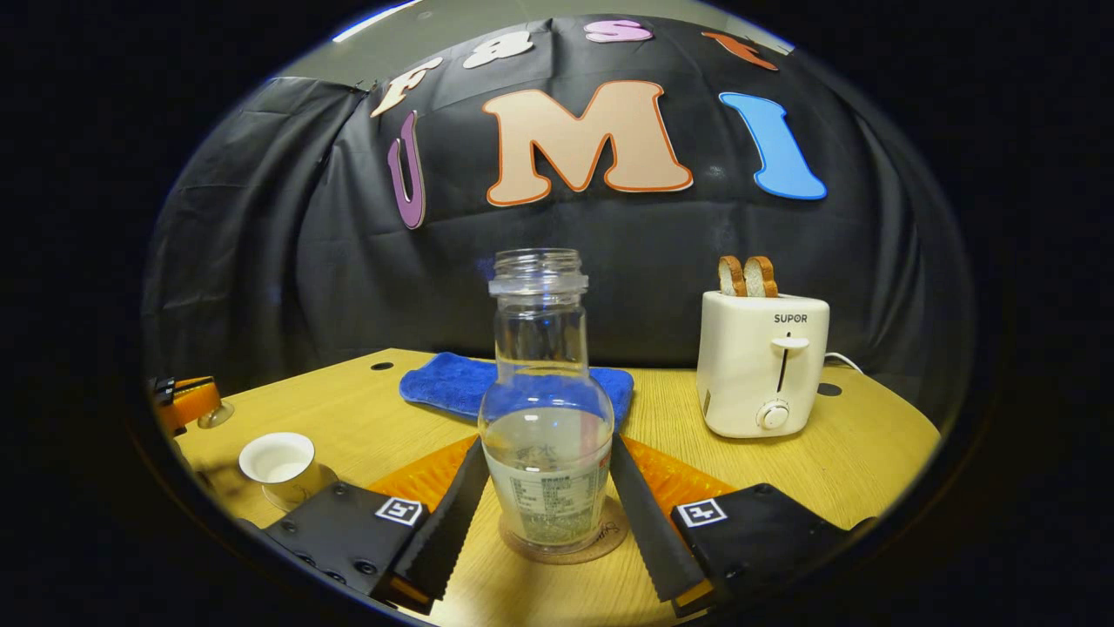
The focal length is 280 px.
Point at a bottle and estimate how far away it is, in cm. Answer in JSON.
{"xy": [546, 419], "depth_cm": 9.8}
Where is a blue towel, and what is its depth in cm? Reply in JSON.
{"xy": [450, 381], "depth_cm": 37.5}
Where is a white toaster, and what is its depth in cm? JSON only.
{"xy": [763, 333], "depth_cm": 20.1}
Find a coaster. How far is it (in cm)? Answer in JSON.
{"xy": [613, 521], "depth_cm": 14.8}
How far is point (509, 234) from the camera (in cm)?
49.4
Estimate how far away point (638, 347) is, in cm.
48.3
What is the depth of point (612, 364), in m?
0.515
